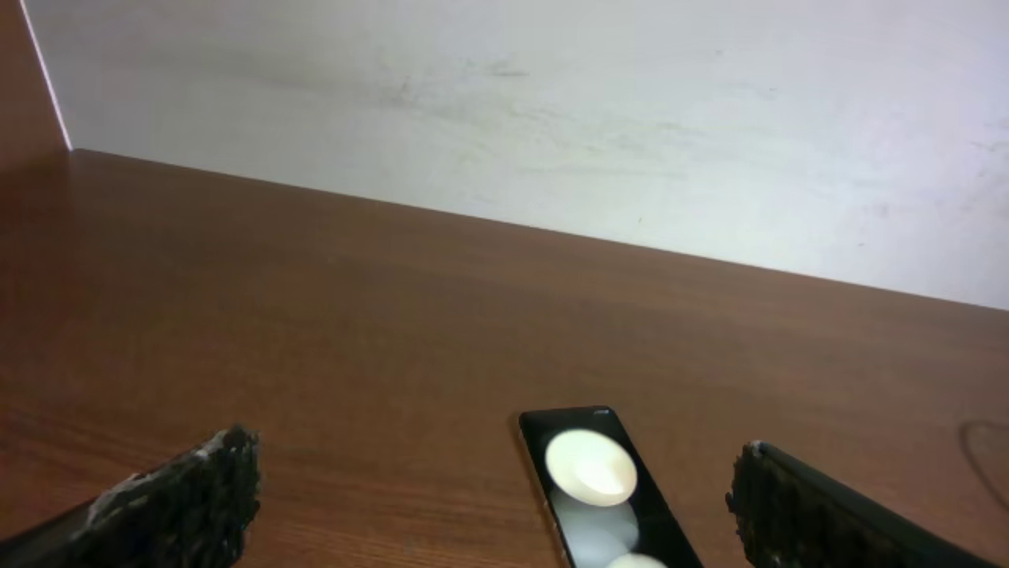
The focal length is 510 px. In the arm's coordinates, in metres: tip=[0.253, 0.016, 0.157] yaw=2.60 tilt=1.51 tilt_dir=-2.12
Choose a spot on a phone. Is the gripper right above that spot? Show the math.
Phone: at (615, 521)
Spot straight below the gripper: below the picture
Gap right in the picture ≈ 0.086 m
Gap up in the picture ≈ 0.117 m
Picture right, in the arm's axes = (cos(yaw), sin(yaw)) = (cos(2.60), sin(2.60)) = (-0.857, 0.516)
Picture up, in the arm's axes = (-sin(yaw), cos(yaw)) = (-0.516, -0.857)
Move = gap right × picture right + gap up × picture up = 0.086 × (-0.857, 0.516) + 0.117 × (-0.516, -0.857) = (-0.134, -0.056) m
Goal = tip + move = (0.253, 0.016) + (-0.134, -0.056) = (0.119, -0.040) m
Length of the move = √((-0.134)² + (-0.056)²) = 0.145 m
Lined up (within 0.02 m)? 0.145 ≥ 0.02, so no
